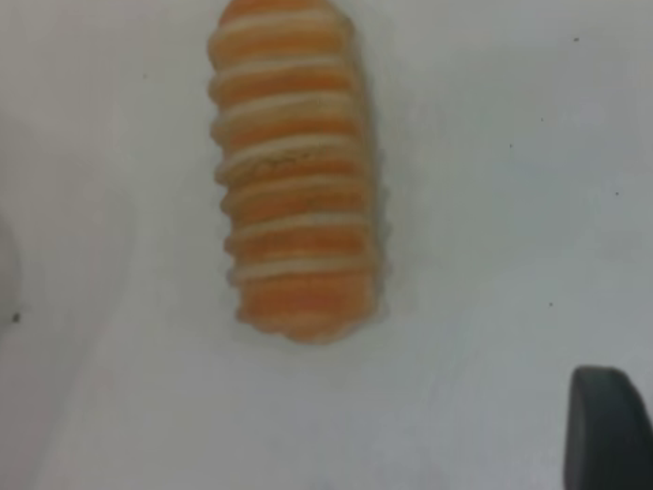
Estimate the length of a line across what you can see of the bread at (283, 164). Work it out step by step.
True size ≈ 6.1 cm
Opposite edges: (215, 172), (369, 155)
Apparent size = √((369 - 215)² + (172 - 155)²) = 155 px
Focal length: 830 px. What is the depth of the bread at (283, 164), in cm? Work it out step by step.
Depth = focal length × true size / apparent size = 830 × 6.1 / 155 = 32.7 cm
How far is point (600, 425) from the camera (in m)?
0.10
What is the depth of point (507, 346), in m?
0.32
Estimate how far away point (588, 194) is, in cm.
32.0
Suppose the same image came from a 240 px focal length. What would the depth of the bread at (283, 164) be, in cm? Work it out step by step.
Depth = focal length × true size / apparent size = 240 × 6.1 / 155 = 9.4 cm
